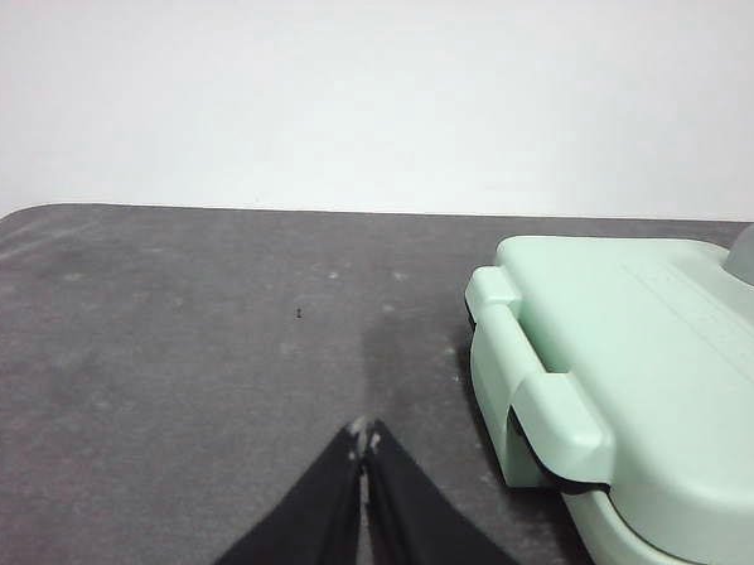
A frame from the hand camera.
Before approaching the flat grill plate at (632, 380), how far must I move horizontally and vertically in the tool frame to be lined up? right by 4.5 inches; down by 1.8 inches
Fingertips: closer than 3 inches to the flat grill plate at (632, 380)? nope
